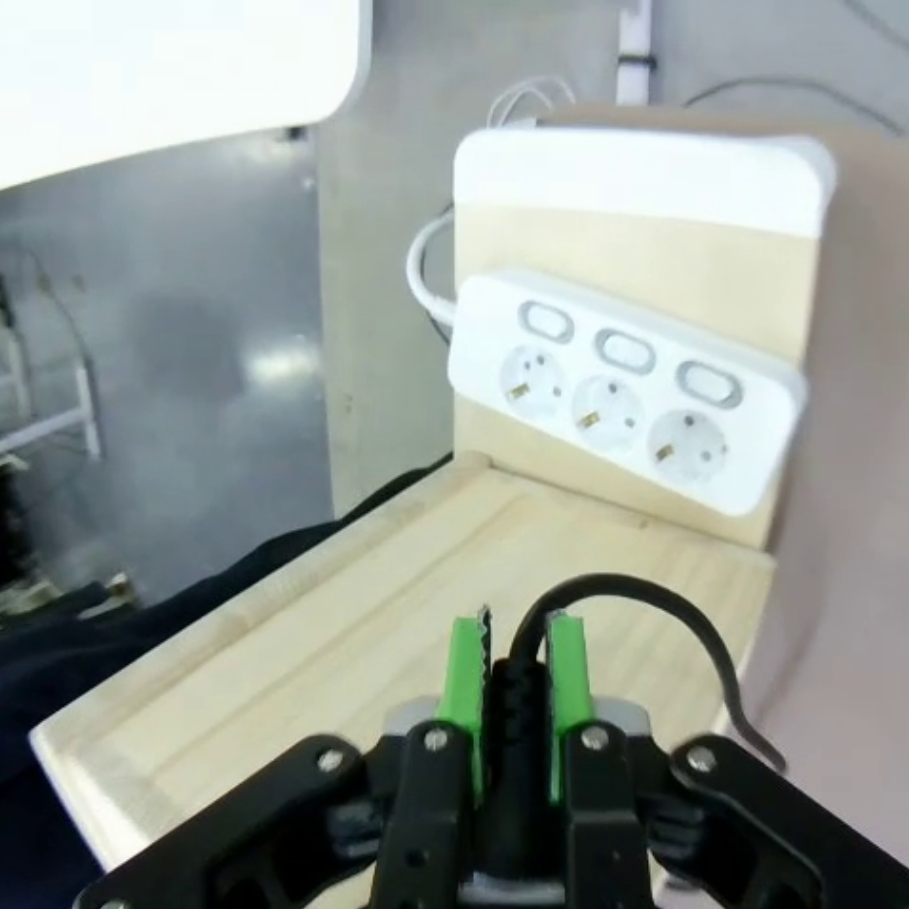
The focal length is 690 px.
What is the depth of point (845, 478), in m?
0.359
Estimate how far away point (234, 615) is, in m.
0.271
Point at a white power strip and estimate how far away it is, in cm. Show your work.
Pixel: (670, 400)
Edges: (587, 452), (648, 312)
Span in the image = √((648 - 587)² + (452 - 312)²) = 153 px
Physical span ≈ 7.4 cm
Depth = focal length · physical span / span in the image = 690 · 7.4 / 153 = 33.4 cm
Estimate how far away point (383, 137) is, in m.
1.536
